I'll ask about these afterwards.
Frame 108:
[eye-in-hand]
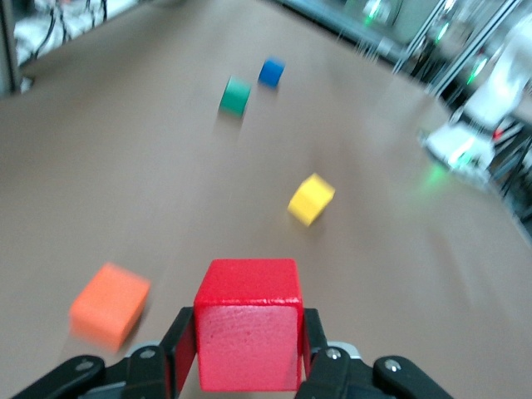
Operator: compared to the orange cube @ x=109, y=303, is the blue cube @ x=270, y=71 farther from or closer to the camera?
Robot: Farther.
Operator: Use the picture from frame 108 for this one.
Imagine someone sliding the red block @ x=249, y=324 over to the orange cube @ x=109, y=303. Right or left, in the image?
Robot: Left.
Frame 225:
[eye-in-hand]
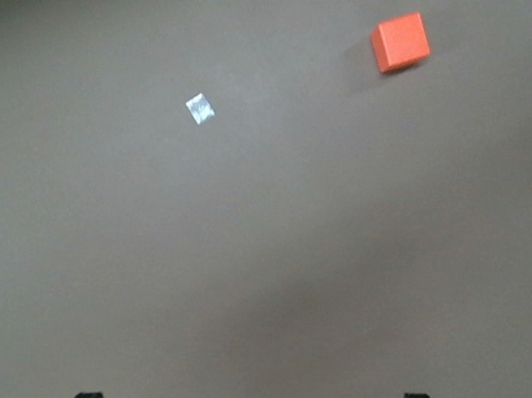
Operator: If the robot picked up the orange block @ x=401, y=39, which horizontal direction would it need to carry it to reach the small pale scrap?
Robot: Left.
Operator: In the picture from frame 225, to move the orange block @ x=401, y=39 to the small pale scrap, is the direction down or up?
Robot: Down.
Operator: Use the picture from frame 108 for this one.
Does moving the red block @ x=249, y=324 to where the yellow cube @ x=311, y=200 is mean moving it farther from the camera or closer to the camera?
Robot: Farther.
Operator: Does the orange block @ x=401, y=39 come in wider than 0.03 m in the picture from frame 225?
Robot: Yes.
